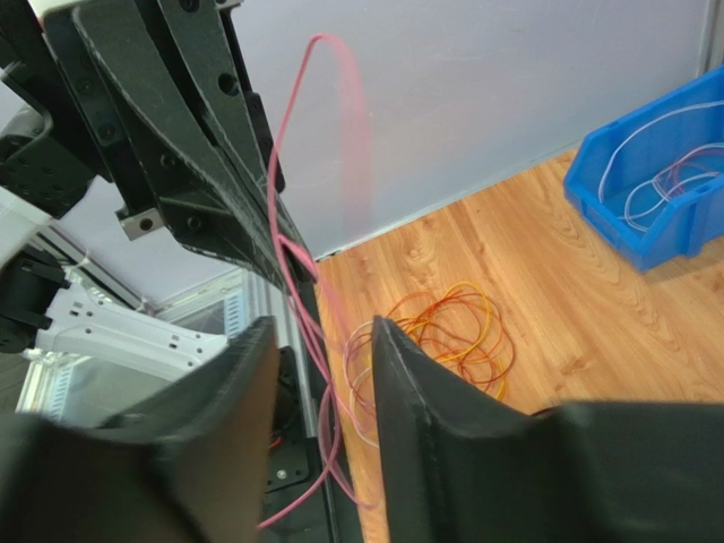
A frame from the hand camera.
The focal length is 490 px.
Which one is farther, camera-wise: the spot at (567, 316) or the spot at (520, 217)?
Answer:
The spot at (520, 217)
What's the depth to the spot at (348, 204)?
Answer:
0.827 m
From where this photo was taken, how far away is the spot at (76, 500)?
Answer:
0.038 m
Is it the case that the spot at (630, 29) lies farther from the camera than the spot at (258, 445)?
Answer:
Yep
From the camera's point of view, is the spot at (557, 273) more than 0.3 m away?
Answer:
Yep
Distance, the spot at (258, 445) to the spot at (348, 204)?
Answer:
0.734 m
